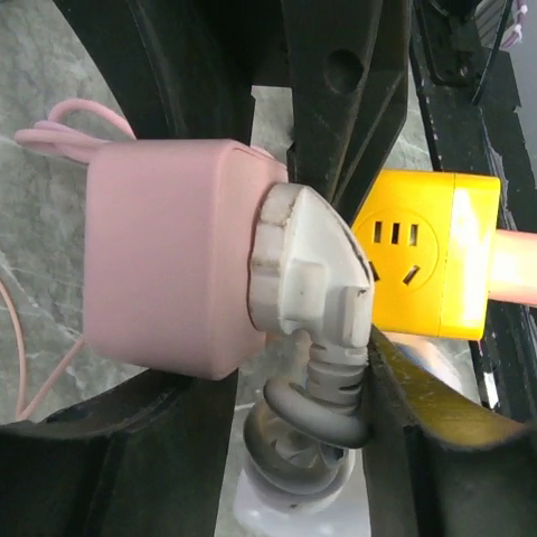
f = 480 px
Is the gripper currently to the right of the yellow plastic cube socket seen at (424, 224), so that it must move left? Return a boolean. false
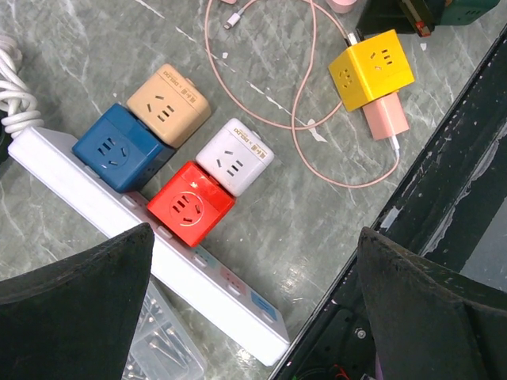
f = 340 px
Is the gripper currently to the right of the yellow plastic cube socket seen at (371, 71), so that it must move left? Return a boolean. false
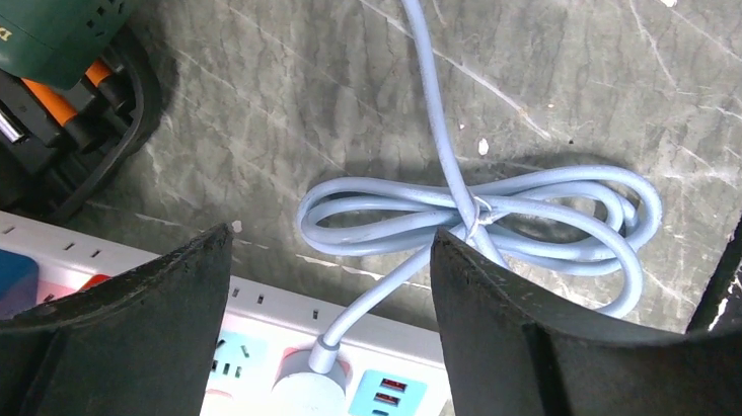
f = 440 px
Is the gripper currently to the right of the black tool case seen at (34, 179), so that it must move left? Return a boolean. true
